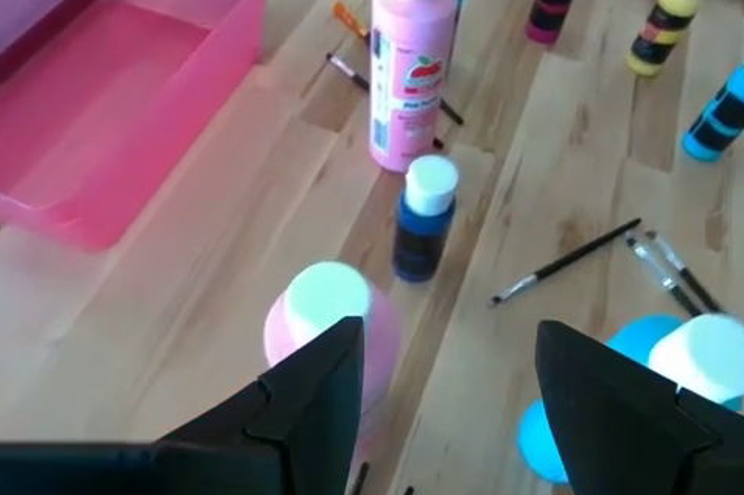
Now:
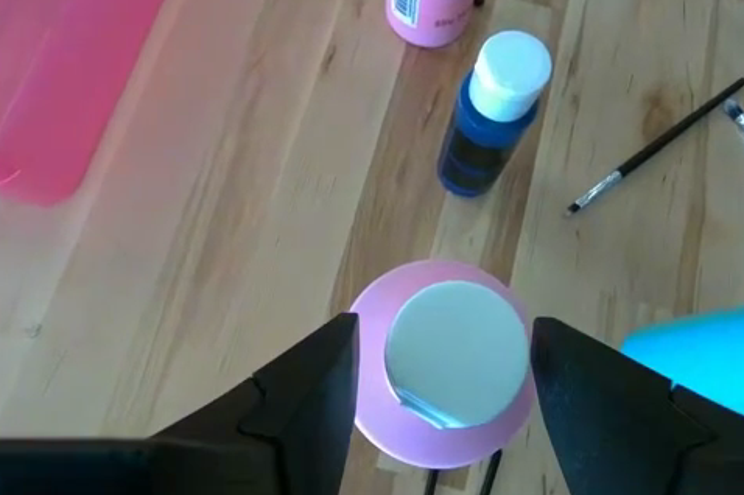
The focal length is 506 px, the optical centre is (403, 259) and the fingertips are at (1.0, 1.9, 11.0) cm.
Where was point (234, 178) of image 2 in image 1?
[233, 251]
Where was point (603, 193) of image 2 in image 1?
[521, 291]
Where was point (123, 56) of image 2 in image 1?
[170, 156]
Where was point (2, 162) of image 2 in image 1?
[70, 211]
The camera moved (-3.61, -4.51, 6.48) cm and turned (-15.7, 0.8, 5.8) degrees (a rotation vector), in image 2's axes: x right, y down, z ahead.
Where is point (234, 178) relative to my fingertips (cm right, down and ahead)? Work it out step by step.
Same point in image 1: (233, 251)
Lens distortion: small
Without the rotation = (233, 251) rotated by (15.7, -0.8, -5.8) degrees = (211, 127)
Shift in y = 127 - 178 = -51 px
Pixels from centre = 127 - 259 = -132 px
Depth = (focal length * move down - pixels from centre * move ahead) / shift = (506 * (-4.51) - (-132) * 6.48) / (-51) = (-2282.06 - (-855.36)) / (-51) = -1426.7 / (-51) = 28.0 cm
Right of the camera = (x - centre x) * depth / focal length = (234 - 403) * 28.0 / 506 = -9.4 cm
Down from the camera = (y - centre y) * depth / focal length = (178 - 259) * 28.0 / 506 = -4.5 cm
Offset = (right, down, depth) - fingertips = (-9.4, -4.5, 28.0) - (1.0, 1.9, 11.0) = (-10.4, -6.4, 17.0) cm
Between the fingers? no
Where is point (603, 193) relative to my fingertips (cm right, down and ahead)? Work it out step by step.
Same point in image 1: (521, 291)
Lens distortion: small
Without the rotation = (521, 291) rotated by (15.7, -0.8, -5.8) degrees = (512, 139)
Shift in x = 512 - 603 = -91 px
Pixels from centre = 512 - 403 = 109 px
Depth = (focal length * move right - pixels from centre * move ahead) / shift = (506 * (-3.61) - 109 * 6.48) / (-91) = (-1826.66 - 706.32) / (-91) = -2532.98 / (-91) = 27.8 cm
Right of the camera = (x - centre x) * depth / focal length = (603 - 403) * 27.8 / 506 = 11.0 cm
Down from the camera = (y - centre y) * depth / focal length = (193 - 259) * 27.8 / 506 = -3.6 cm
Offset = (right, down, depth) - fingertips = (11.0, -3.6, 27.8) - (1.0, 1.9, 11.0) = (10.0, -5.5, 16.8) cm
Between the fingers? no
